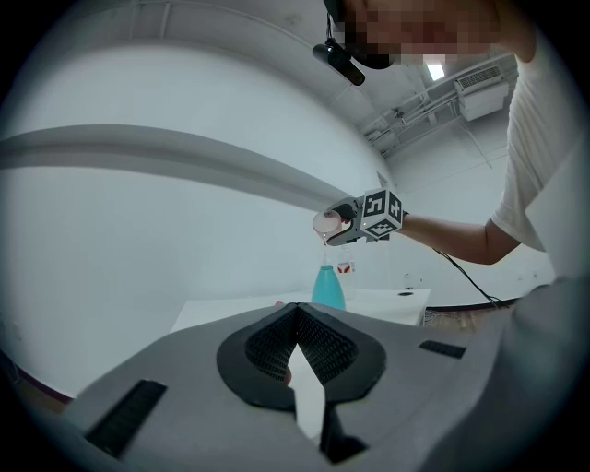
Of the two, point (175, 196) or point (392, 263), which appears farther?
point (392, 263)

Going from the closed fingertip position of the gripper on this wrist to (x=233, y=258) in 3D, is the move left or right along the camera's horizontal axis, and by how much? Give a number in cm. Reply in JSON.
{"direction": "left", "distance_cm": 31.3}

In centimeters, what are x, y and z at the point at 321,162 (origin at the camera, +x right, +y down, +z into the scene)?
(19.8, -57.0, 98.7)

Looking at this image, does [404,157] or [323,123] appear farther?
[404,157]

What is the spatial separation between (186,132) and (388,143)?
3202 mm

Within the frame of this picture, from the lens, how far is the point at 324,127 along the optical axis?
1206 mm

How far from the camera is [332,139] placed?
1.215 metres

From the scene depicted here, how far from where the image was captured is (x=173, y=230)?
51.4cm

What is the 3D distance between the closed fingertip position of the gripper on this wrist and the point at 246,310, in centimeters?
39.6

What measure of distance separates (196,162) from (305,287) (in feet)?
3.210

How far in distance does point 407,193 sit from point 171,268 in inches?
128.78

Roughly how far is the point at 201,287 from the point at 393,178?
3.355 m

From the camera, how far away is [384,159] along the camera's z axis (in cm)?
250.2

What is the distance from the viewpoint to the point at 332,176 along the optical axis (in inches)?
40.37

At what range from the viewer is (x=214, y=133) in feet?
1.783

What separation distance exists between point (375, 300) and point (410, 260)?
2.191 m

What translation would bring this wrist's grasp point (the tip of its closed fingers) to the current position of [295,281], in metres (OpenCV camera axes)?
(-0.008, 0.220, 0.710)

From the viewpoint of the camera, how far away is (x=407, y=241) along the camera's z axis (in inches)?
79.91

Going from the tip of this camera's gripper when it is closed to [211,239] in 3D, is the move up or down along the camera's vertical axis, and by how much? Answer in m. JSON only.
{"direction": "up", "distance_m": 0.041}

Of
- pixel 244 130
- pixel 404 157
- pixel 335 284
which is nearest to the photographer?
pixel 335 284

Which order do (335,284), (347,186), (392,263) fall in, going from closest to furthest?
(335,284) < (347,186) < (392,263)

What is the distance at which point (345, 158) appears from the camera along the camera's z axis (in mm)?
1271

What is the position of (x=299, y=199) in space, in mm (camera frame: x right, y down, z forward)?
(27, -269, 986)

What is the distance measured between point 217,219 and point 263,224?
0.252m

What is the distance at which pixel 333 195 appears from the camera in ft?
3.695

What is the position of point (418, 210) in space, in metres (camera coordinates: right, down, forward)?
(2.177, -0.465, 1.984)
